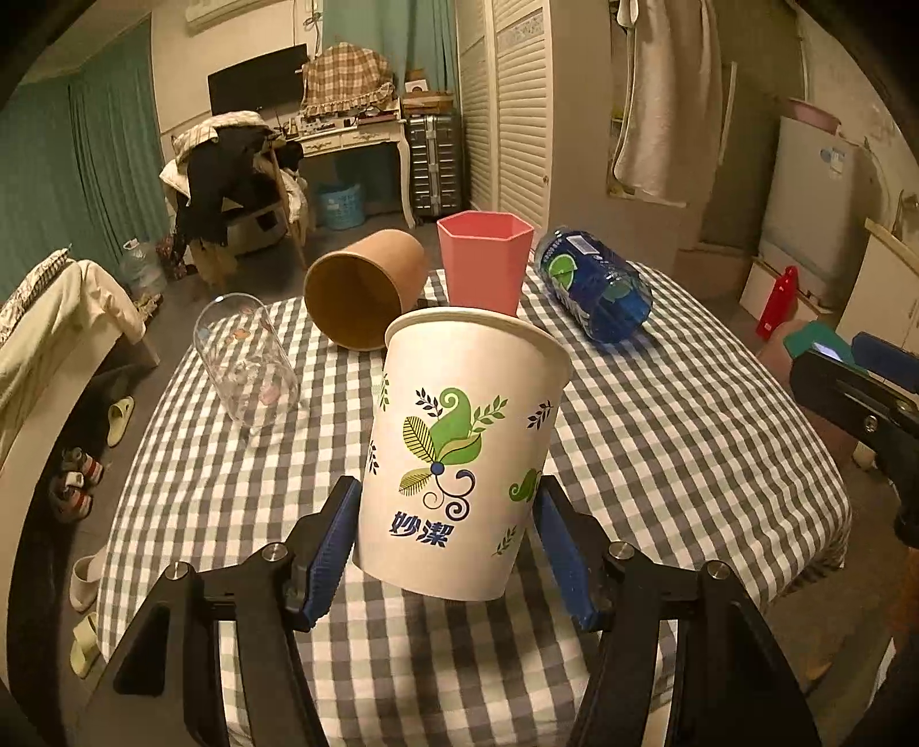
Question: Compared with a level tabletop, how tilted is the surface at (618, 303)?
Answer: about 89 deg

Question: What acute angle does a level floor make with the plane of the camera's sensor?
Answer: about 49 deg

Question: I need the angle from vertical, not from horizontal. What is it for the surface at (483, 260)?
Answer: about 8 deg

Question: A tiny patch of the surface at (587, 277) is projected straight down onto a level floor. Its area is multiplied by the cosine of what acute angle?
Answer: about 54 deg

